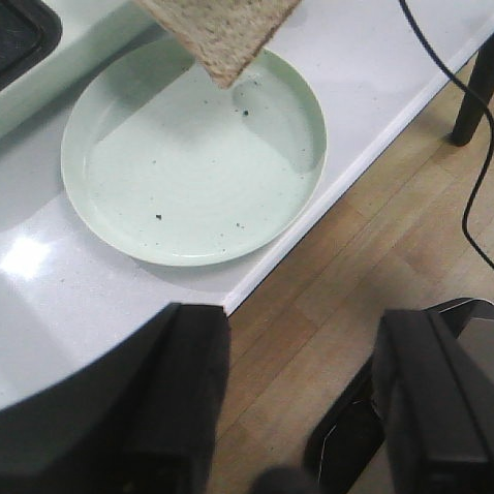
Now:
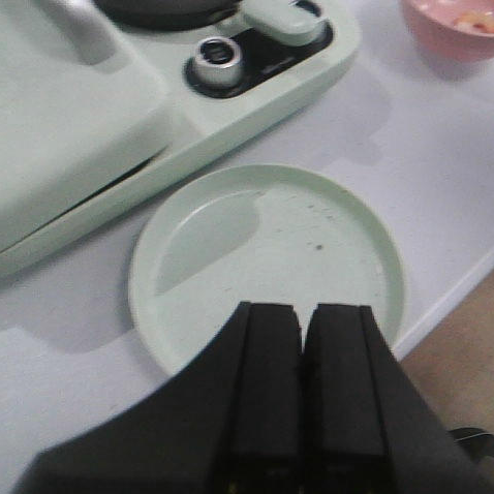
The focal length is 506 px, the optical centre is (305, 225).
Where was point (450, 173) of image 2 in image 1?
[375, 24]
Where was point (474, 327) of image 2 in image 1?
[463, 204]
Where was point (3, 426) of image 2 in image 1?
out of view
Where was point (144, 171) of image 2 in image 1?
[50, 50]
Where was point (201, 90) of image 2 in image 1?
out of view
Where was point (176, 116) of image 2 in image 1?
out of view
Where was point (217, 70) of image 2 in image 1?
out of view
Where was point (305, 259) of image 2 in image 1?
[232, 126]
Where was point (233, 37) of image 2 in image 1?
out of view
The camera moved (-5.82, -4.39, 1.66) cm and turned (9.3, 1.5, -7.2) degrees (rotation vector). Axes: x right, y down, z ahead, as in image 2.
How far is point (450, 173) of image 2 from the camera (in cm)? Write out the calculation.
In image 1: (375, 24)
Lens distortion: small
Without the rotation = (375, 24) rotated by (-9.3, -1.5, 7.2) degrees = (377, 123)
Parallax in x = 377 - 450 = -73 px
Pixels from centre = 377 - 305 = 72 px
Depth = (focal length × move right - pixels from centre × move ahead) / parallax = (506 × (-5.82) - 72 × 1.66) / (-73) = (-2944.92 - 119.52) / (-73) = -3064.44 / (-73) = 42.0 cm
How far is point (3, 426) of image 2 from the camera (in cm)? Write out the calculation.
In image 1: out of view, so can't triangulate
Estimated depth ≈ 30.1 cm
